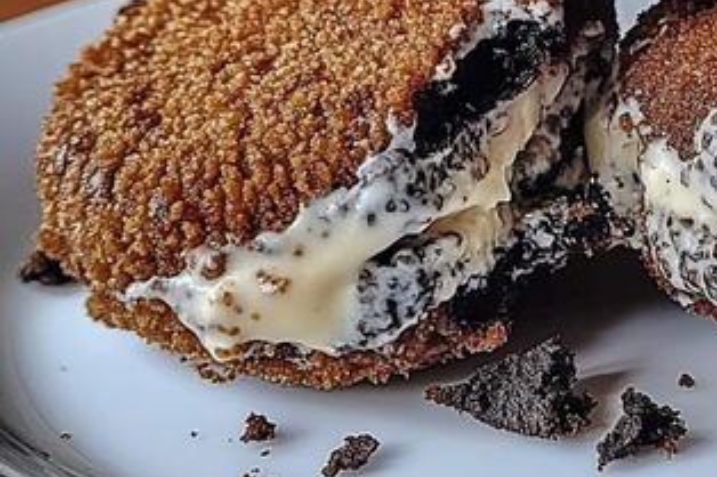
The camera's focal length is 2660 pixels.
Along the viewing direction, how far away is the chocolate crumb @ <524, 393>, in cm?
23.5 cm.
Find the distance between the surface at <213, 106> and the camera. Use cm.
It's 24.3 cm away.
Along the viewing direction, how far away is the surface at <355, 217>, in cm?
The surface at <355, 217> sits about 23.7 cm away.
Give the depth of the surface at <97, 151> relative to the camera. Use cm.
24.4 cm, roughly.
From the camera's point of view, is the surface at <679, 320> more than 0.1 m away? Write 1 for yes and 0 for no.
1
